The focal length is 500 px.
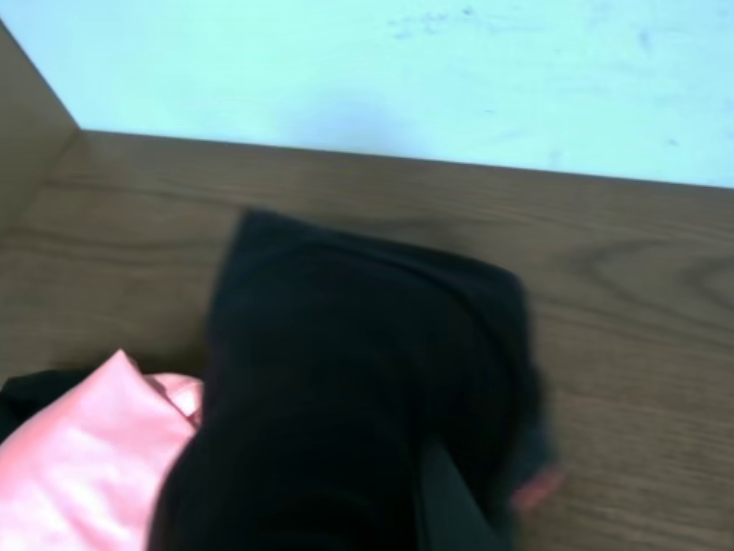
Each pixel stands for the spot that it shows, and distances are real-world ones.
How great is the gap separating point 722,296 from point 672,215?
0.082 m

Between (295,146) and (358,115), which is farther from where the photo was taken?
(295,146)

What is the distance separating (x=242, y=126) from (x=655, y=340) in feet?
1.348

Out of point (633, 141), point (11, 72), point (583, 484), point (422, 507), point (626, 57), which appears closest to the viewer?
point (422, 507)

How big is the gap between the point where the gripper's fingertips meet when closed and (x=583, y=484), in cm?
27.7

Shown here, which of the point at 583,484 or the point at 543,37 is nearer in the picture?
the point at 583,484

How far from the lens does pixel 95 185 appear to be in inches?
19.57

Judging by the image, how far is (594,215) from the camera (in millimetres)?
425

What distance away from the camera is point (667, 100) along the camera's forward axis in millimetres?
372

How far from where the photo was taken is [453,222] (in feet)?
1.425

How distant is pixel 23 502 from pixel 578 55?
0.437 m

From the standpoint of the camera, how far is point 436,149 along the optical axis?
1.521 ft

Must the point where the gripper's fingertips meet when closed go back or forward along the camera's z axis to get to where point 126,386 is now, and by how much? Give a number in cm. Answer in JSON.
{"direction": "forward", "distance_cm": 17.2}

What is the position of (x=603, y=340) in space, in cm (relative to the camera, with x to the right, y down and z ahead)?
(17.6, 4.8, 36.4)

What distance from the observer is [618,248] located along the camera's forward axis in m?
0.405

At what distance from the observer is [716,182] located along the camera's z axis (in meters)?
0.426

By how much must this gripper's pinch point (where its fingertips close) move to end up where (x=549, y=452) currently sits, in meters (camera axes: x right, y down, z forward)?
(0.120, 0.084, 0.231)

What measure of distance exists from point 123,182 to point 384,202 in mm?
262

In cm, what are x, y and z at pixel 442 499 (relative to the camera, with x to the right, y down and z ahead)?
(1.0, 3.0, 6.5)

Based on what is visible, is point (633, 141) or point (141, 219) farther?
point (141, 219)

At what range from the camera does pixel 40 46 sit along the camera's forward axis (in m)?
0.464

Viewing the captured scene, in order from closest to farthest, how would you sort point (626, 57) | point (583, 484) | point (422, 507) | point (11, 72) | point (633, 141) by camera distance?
point (422, 507), point (583, 484), point (626, 57), point (633, 141), point (11, 72)

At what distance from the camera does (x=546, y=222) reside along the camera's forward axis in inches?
16.75

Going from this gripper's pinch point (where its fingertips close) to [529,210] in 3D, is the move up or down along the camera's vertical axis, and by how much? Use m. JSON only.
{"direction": "up", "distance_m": 0.091}

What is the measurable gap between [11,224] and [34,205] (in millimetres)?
27

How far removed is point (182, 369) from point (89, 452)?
13.2 centimetres

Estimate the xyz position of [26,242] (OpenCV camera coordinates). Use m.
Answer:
(-0.316, -0.030, 0.465)
